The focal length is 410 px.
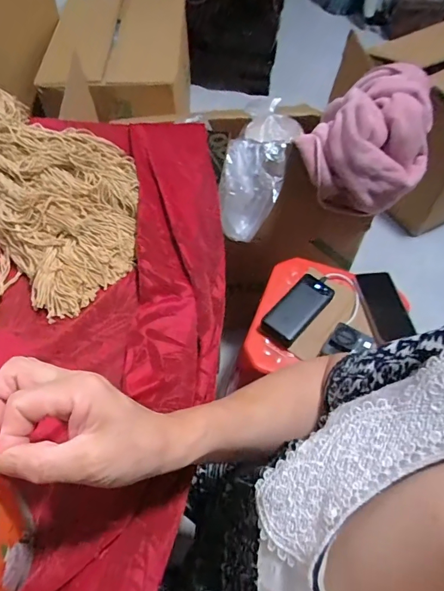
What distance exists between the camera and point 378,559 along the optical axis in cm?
21.4

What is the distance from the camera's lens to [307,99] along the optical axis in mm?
2629

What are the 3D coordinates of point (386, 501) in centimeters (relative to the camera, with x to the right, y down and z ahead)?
(9.0, 11.3, 22.9)

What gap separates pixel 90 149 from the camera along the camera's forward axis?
51.9cm

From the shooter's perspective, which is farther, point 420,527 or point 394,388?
point 394,388

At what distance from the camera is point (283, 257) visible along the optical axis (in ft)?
3.536

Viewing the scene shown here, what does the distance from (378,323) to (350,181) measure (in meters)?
0.292

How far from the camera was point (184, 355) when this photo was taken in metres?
0.423

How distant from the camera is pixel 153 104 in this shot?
1.356 m

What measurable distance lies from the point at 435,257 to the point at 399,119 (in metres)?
1.017

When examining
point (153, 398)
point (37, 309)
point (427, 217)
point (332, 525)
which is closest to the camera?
point (332, 525)

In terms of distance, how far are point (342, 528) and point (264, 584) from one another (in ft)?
0.262

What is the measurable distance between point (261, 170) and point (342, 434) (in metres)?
0.620

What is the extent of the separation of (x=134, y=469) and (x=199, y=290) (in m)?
0.239

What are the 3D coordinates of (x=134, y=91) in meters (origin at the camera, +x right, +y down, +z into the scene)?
(-0.280, -0.648, 1.310)

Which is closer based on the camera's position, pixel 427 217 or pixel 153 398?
pixel 153 398

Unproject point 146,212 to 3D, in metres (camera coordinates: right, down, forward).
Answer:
(-0.092, -0.101, 0.499)

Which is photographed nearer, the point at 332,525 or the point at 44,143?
the point at 332,525

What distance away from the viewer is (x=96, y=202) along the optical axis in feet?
1.608

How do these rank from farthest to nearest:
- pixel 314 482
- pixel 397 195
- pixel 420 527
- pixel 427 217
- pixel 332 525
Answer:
pixel 427 217 → pixel 397 195 → pixel 314 482 → pixel 332 525 → pixel 420 527

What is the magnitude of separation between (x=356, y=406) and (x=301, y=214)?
73.7 cm

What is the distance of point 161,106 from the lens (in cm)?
138.1

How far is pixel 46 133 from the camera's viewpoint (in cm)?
52.3
